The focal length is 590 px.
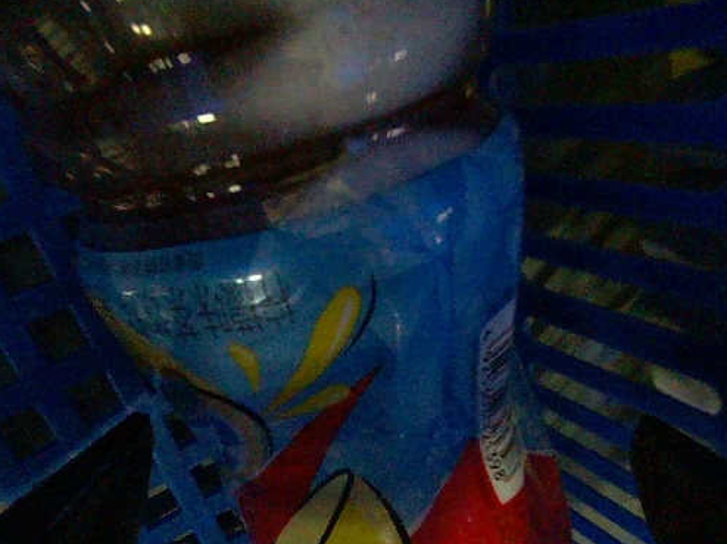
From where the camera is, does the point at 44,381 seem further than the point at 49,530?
Yes

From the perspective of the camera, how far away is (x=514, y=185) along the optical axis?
7.3cm

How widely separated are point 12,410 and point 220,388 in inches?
2.18

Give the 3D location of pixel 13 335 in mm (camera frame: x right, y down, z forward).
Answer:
(-59, 11, 96)

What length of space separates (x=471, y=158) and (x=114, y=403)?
0.081 meters

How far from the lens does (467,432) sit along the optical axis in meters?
0.079

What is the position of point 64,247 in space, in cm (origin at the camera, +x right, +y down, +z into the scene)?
(-5.1, -0.4, 9.7)

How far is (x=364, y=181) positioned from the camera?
0.207ft

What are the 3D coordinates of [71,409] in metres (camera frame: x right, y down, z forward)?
(-0.053, 0.025, 0.103)

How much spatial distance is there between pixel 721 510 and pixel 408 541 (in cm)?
4.2

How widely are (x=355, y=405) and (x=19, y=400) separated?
0.066 meters

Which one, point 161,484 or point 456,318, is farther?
point 161,484

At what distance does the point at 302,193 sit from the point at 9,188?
0.057 metres

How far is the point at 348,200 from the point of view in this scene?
0.062 metres

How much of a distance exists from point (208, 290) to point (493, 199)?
34 millimetres

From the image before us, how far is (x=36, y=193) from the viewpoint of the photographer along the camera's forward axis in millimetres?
93

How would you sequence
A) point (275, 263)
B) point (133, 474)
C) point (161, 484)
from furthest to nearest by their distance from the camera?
point (161, 484)
point (133, 474)
point (275, 263)

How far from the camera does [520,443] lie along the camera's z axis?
0.300 ft

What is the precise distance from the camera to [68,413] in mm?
103

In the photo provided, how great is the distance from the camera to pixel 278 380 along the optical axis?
2.60 inches

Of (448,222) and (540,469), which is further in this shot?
(540,469)

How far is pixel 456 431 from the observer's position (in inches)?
3.03

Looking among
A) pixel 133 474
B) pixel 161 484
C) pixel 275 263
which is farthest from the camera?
pixel 161 484
